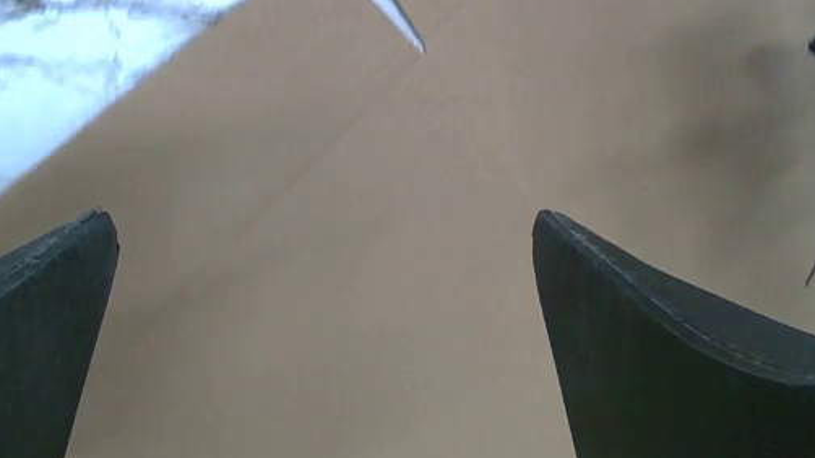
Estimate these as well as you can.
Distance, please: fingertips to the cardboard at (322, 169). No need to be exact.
10 centimetres
